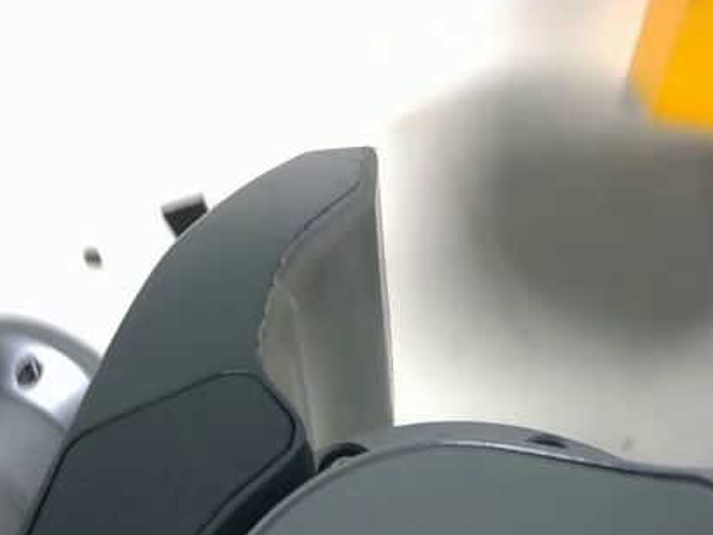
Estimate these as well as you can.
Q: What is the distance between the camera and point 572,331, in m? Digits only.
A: 0.252
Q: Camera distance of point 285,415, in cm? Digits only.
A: 7.1
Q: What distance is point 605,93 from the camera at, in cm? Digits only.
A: 20.4
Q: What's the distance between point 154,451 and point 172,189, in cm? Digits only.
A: 19.7
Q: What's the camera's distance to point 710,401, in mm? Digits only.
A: 256
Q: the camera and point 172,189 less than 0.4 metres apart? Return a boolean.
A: true
